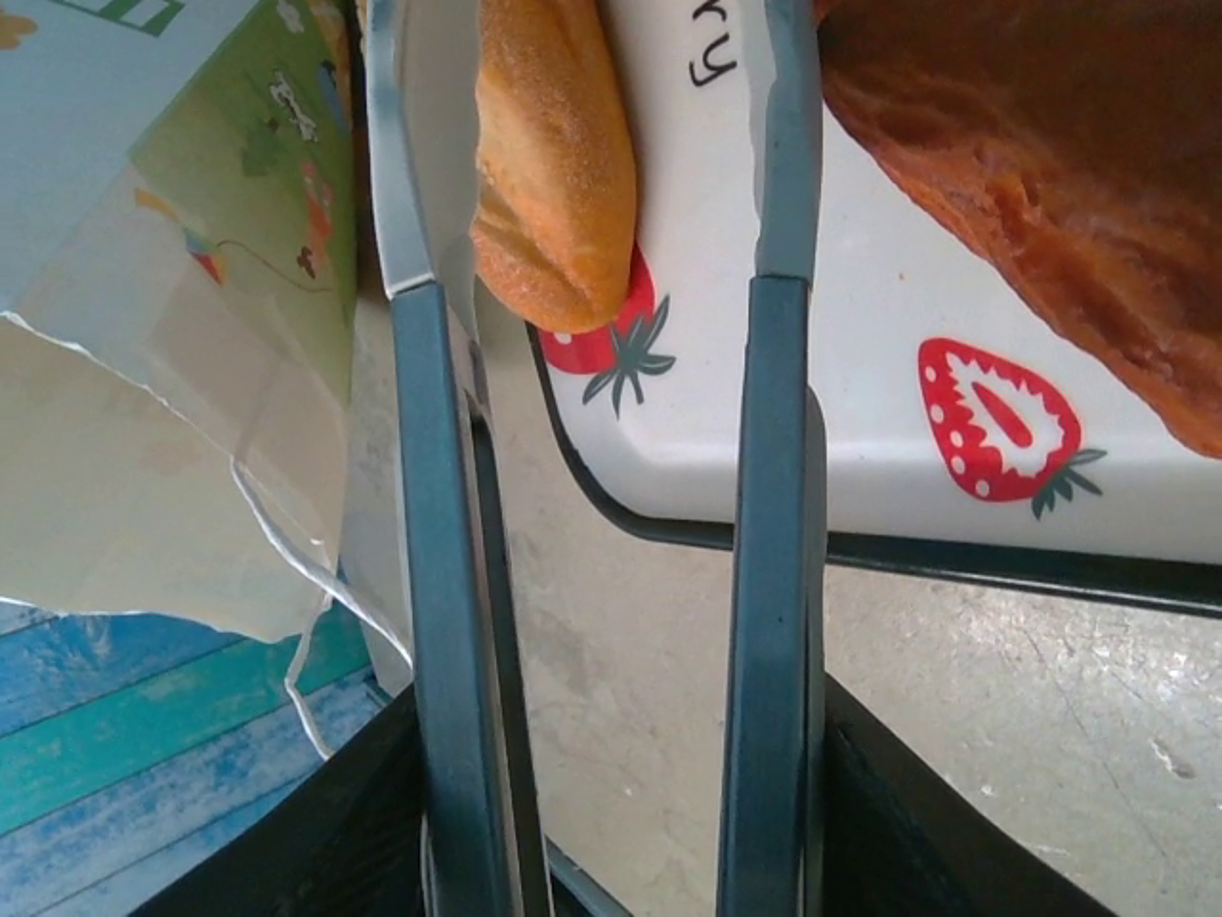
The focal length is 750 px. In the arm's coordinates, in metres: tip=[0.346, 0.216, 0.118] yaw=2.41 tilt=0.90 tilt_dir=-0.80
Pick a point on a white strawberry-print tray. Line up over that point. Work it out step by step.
White strawberry-print tray: at (860, 383)
Spot straight below the gripper: (622, 709)
Gap right in the picture ≈ -0.043 m, after correcting for the viewing angle (in raw pixels, the point is right of the landing spot)
Gap up in the picture ≈ 0.009 m
Picture right, in the arm's axes = (cos(yaw), sin(yaw)) = (cos(2.41), sin(2.41)) = (-0.744, 0.668)
Picture up, in the arm's axes = (-sin(yaw), cos(yaw)) = (-0.668, -0.744)
Move = gap right × picture right + gap up × picture up = -0.043 × (-0.744, 0.668) + 0.009 × (-0.668, -0.744) = (0.026, -0.035) m
New position = tip + move = (0.346, 0.216) + (0.026, -0.035) = (0.372, 0.181) m
Distance to move = √(0.026² + (-0.035)²) = 0.044 m
Lined up before moving (within 0.02 m)? 0.044 ≥ 0.02, so no
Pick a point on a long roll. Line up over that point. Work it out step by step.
Long roll: at (554, 153)
Spot straight below the gripper: (622, 709)
Gap right in the picture ≈ -0.119 m
Gap up in the picture ≈ 0.061 m
Picture right, in the arm's axes = (cos(yaw), sin(yaw)) = (cos(2.41), sin(2.41)) = (-0.744, 0.668)
Picture up, in the arm's axes = (-sin(yaw), cos(yaw)) = (-0.668, -0.744)
Move = gap right × picture right + gap up × picture up = -0.119 × (-0.744, 0.668) + 0.061 × (-0.668, -0.744) = (0.048, -0.125) m
New position = tip + move = (0.346, 0.216) + (0.048, -0.125) = (0.394, 0.091) m
Distance to move = √(0.048² + (-0.125)²) = 0.134 m
Lined up before moving (within 0.02 m)? 0.134 ≥ 0.02, so no
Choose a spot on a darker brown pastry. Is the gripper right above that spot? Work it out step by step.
Darker brown pastry: at (1032, 172)
Spot straight below the gripper: (622, 709)
Gap right in the picture ≈ 0.007 m
Gap up in the picture ≈ 0.061 m
Picture right, in the arm's axes = (cos(yaw), sin(yaw)) = (cos(2.41), sin(2.41)) = (-0.744, 0.668)
Picture up, in the arm's axes = (-sin(yaw), cos(yaw)) = (-0.668, -0.744)
Move = gap right × picture right + gap up × picture up = 0.007 × (-0.744, 0.668) + 0.061 × (-0.668, -0.744) = (-0.046, -0.041) m
New position = tip + move = (0.346, 0.216) + (-0.046, -0.041) = (0.300, 0.175) m
Distance to move = √((-0.046)² + (-0.041)²) = 0.062 m
Lined up (within 0.02 m)? 0.062 ≥ 0.02, so no
